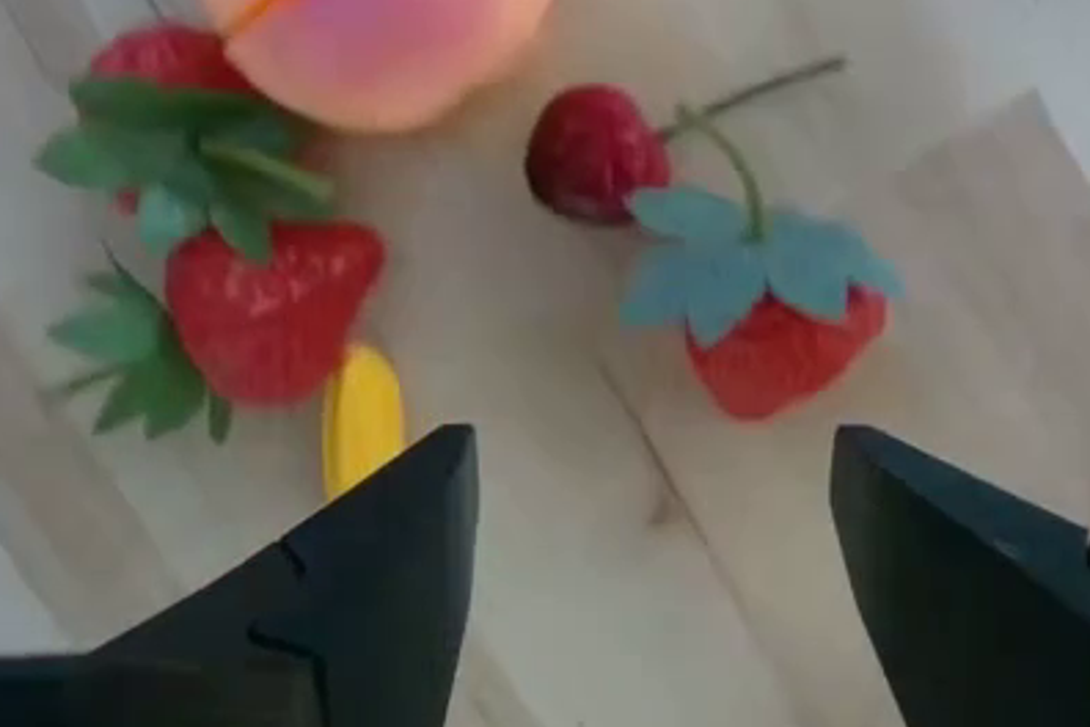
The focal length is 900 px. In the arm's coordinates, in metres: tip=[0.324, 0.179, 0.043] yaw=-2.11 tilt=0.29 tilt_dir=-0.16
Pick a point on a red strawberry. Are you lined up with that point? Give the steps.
Red strawberry: pixel (262, 315)
Going straight down, the gripper lands at: (682, 386)
Error right in the image ≈ -0.063 m
Error up in the image ≈ 0.014 m
Image right, in the arm's axes = (cos(yaw), sin(yaw)) = (cos(-2.11), sin(-2.11)) = (-0.513, -0.858)
Image up, in the arm's axes = (-sin(yaw), cos(yaw)) = (0.858, -0.513)
Move = error right · image right + error up · image up = -0.063 · (-0.513, -0.858) + 0.014 · (0.858, -0.513) = (0.044, 0.047) m
Goal = tip + move = (0.324, 0.179) + (0.044, 0.047) = (0.368, 0.226) m
Length of the move = √(0.044² + 0.047²) = 0.064 m
Lined up (within 0.02 m)? 0.064 ≥ 0.02, so no
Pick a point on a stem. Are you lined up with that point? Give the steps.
Stem: pixel (692, 119)
Going straight down, the gripper lands at: (682, 386)
Error right in the image ≈ 0.001 m
Error up in the image ≈ 0.047 m
Image right, in the arm's axes = (cos(yaw), sin(yaw)) = (cos(-2.11), sin(-2.11)) = (-0.513, -0.858)
Image up, in the arm's axes = (-sin(yaw), cos(yaw)) = (0.858, -0.513)
Move = error right · image right + error up · image up = 0.001 · (-0.513, -0.858) + 0.047 · (0.858, -0.513) = (0.040, -0.025) m
Goal = tip + move = (0.324, 0.179) + (0.040, -0.025) = (0.364, 0.154) m
Length of the move = √(0.040² + (-0.025)²) = 0.047 m
Lined up (within 0.02 m)? 0.047 ≥ 0.02, so no
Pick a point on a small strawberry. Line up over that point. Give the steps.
Small strawberry: pixel (772, 285)
Going straight down, the gripper lands at: (682, 386)
Error right in the image ≈ 0.014 m
Error up in the image ≈ 0.019 m
Image right, in the arm's axes = (cos(yaw), sin(yaw)) = (cos(-2.11), sin(-2.11)) = (-0.513, -0.858)
Image up, in the arm's axes = (-sin(yaw), cos(yaw)) = (0.858, -0.513)
Move = error right · image right + error up · image up = 0.014 · (-0.513, -0.858) + 0.019 · (0.858, -0.513) = (0.009, -0.022) m
Goal = tip + move = (0.324, 0.179) + (0.009, -0.022) = (0.333, 0.157) m
Length of the move = √(0.009² + (-0.022)²) = 0.024 m
Lined up before moving (within 0.02 m)? 0.024 ≥ 0.02, so no
